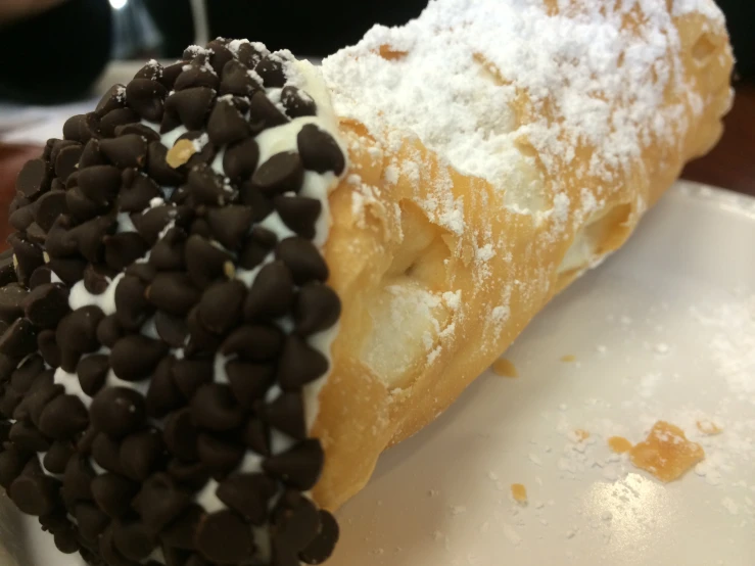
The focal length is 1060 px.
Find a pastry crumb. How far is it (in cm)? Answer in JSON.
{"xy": [666, 453], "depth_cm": 14.5}
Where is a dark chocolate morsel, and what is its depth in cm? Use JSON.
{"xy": [225, 537], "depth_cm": 10.0}
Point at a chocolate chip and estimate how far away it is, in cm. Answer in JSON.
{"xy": [247, 496], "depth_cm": 10.0}
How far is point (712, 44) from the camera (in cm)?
17.2
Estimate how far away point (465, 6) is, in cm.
15.6
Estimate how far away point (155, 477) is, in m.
0.102
